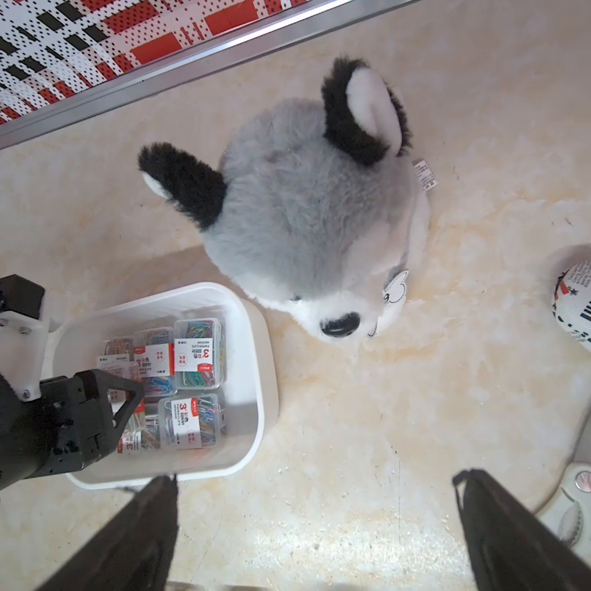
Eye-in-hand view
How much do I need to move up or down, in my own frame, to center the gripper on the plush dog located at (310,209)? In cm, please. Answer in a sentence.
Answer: Relative to where the jaws point in the wrist view, the plush dog is 5.6 cm up.
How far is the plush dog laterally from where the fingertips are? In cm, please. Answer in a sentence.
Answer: Measured left/right from the fingertips, the plush dog sits 0.4 cm left.
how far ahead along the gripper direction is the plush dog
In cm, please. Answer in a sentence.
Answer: Projected onto the approach axis, the distance from the fingertips to the plush dog comes to 8.2 cm.
